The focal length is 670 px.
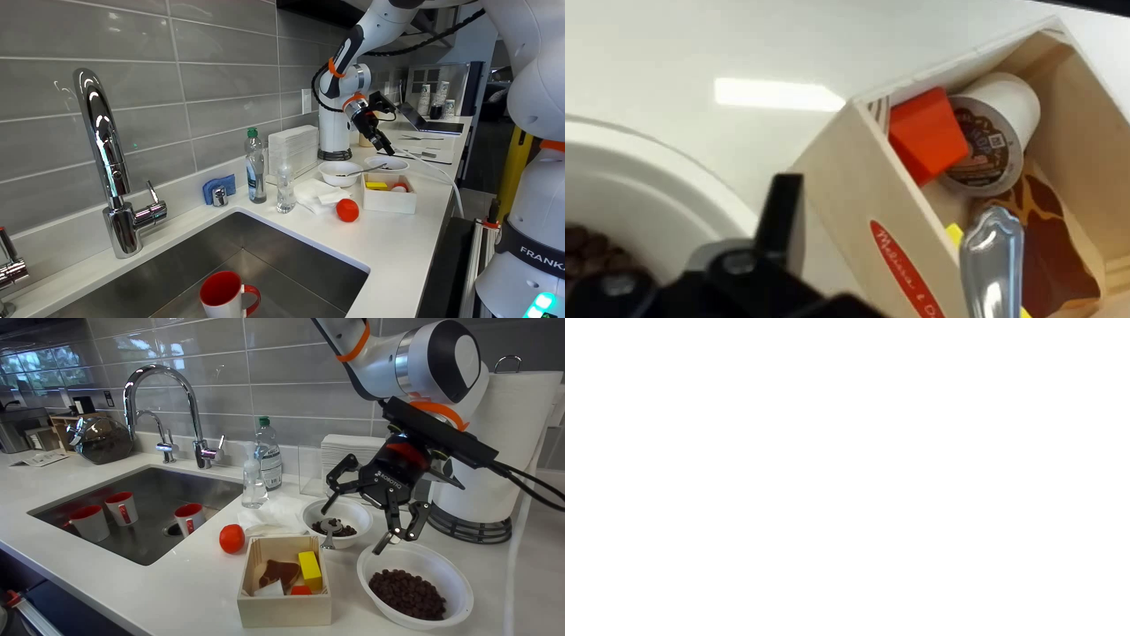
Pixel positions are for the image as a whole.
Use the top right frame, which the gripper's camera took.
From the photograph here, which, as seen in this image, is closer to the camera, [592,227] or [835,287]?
[592,227]

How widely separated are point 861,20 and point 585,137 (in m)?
0.18

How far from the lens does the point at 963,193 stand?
1.007 ft

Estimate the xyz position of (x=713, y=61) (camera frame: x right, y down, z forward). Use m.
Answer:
(-0.059, -0.043, 0.292)

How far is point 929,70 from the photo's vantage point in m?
0.26

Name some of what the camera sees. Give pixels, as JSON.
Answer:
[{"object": "spoon", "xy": [994, 280]}]

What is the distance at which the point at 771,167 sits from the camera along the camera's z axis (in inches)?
11.12

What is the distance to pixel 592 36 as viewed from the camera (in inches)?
10.71

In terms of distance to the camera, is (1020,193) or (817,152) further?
(1020,193)

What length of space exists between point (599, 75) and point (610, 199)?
0.254 ft

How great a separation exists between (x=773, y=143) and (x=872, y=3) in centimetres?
10.6

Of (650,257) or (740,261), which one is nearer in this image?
(740,261)

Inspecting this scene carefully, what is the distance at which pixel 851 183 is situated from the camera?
0.25 meters

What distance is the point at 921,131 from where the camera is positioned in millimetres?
268

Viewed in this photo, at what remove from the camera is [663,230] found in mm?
216

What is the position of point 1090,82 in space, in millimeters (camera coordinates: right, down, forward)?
(112, -35, 304)

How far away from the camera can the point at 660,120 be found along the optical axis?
0.886 ft

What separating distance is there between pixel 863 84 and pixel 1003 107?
7.3 centimetres
